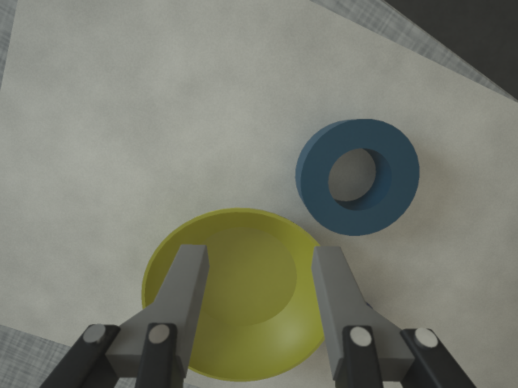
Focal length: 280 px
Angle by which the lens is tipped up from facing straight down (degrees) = 14°
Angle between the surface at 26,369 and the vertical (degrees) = 90°
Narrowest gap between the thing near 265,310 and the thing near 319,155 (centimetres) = 0.8 cm
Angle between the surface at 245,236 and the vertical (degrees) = 90°
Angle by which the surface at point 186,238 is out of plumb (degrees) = 41°
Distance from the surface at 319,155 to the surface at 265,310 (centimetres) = 10.3 cm
